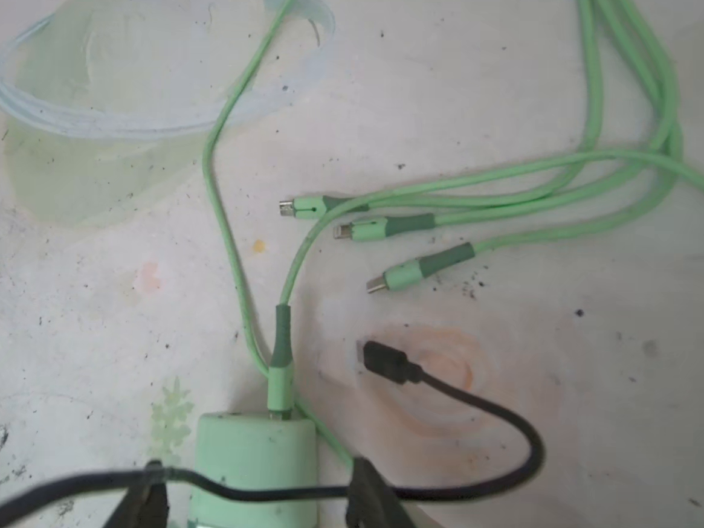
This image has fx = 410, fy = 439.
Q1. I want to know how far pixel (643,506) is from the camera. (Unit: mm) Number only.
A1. 142

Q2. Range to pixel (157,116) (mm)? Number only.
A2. 212

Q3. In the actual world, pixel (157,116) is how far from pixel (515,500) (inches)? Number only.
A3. 9.0

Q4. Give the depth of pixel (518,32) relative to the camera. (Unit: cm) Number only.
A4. 18.7

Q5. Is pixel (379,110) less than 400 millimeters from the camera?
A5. yes

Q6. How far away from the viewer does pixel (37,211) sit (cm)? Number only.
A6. 21.0

